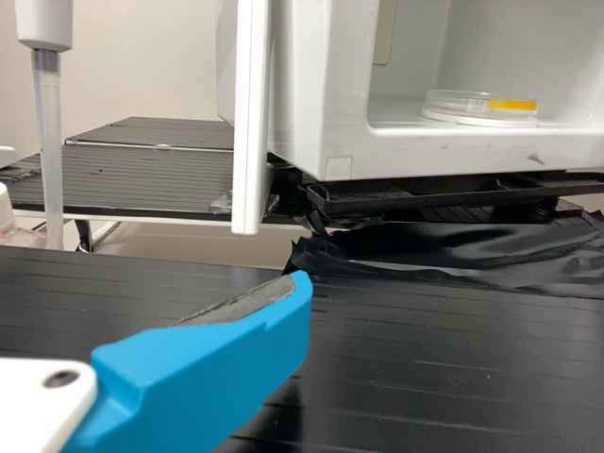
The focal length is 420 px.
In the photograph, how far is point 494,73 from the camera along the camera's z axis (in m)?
0.463

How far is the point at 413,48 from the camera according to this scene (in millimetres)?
540

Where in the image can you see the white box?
[345, 105]

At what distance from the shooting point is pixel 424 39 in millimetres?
537

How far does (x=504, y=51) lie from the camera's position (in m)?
0.450

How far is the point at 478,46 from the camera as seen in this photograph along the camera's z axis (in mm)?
485

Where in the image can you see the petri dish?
[463,107]

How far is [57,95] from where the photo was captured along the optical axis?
297 millimetres

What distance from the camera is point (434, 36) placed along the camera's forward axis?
21.10 inches
